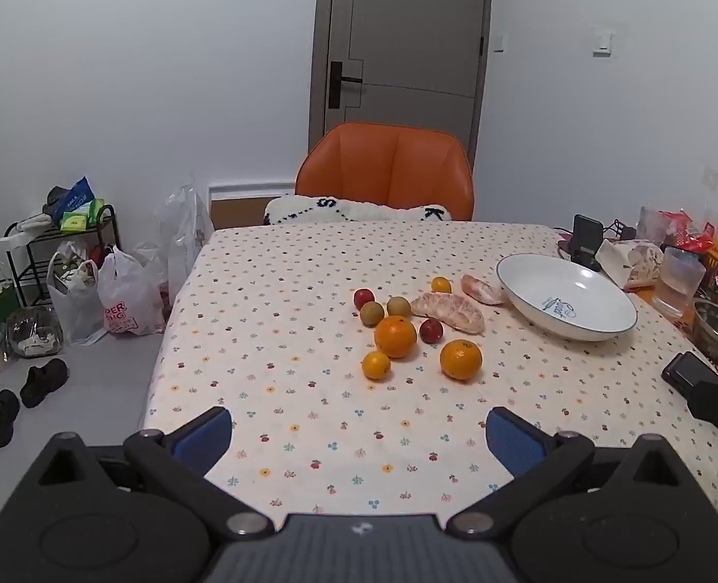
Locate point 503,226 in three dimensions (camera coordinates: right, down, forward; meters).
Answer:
(0.305, -0.141, 0.772)

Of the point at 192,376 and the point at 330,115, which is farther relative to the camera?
the point at 330,115

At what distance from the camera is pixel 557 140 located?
4.361 ft

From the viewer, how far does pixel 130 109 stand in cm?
145.1

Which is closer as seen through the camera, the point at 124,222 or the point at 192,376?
the point at 192,376

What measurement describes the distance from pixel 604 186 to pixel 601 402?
1116mm

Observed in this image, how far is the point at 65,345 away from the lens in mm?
1416

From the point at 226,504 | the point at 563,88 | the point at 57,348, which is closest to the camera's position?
the point at 226,504

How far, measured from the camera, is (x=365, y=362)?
34.2cm

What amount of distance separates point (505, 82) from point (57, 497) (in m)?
2.030

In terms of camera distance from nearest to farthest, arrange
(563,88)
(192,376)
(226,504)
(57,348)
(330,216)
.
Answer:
(226,504) → (192,376) → (330,216) → (563,88) → (57,348)

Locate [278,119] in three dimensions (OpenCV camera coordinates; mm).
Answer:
(-380, -823, 1685)

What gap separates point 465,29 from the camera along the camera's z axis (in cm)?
160.9

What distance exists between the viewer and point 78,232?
4.753 ft

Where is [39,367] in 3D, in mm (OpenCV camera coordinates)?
(-1409, 303, 1242)

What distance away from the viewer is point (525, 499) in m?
0.062

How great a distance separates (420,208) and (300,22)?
1234mm

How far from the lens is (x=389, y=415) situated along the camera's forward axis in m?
0.308

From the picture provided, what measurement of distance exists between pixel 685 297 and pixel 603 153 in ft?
2.791

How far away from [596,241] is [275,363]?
62.5cm

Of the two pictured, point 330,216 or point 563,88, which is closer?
point 330,216

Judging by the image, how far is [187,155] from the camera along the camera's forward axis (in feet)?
5.410

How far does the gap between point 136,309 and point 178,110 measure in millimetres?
934
